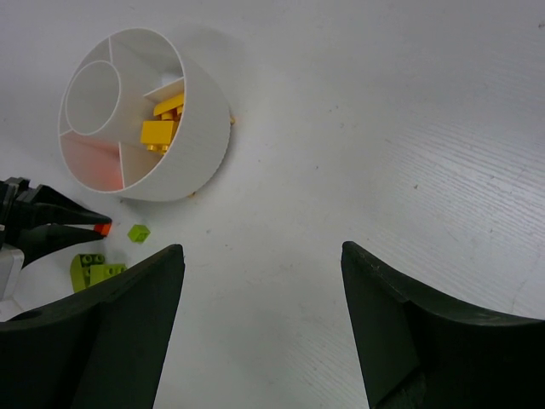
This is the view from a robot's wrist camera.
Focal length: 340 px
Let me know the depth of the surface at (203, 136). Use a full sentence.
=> The surface at (203, 136) appears at a camera distance of 11.4 inches.
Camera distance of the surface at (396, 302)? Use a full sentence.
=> The surface at (396, 302) is at a depth of 3.3 inches.
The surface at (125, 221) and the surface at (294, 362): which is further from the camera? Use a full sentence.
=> Out of the surface at (125, 221) and the surface at (294, 362), the one further from the camera is the surface at (125, 221).
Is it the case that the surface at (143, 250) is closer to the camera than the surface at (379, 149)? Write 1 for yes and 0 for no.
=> 0
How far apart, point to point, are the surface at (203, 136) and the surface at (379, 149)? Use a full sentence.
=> The distance of the surface at (203, 136) from the surface at (379, 149) is about 6.0 inches.
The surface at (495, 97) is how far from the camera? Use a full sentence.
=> From the viewpoint of this photo, the surface at (495, 97) is 10.3 inches away.
